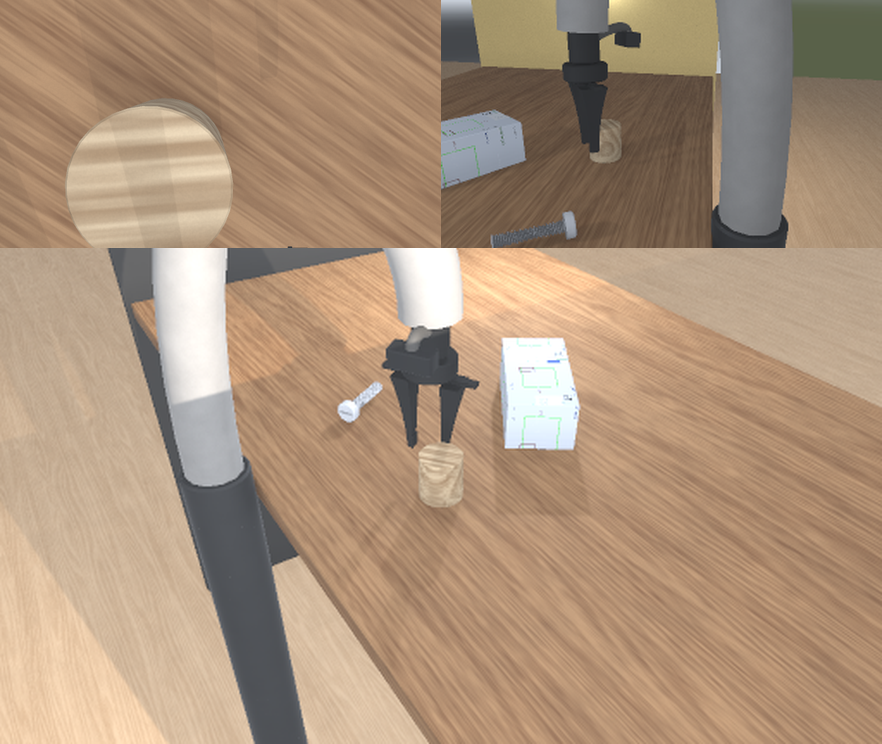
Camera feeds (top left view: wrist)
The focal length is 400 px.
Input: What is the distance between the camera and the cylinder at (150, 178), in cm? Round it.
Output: 13 centimeters
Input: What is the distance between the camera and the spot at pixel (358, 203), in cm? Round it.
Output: 20 centimeters
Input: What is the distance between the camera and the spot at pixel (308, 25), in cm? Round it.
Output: 18 centimeters
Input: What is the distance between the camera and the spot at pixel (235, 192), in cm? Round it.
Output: 19 centimeters
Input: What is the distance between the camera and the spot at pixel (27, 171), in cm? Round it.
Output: 19 centimeters
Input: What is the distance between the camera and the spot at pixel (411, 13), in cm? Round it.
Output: 19 centimeters
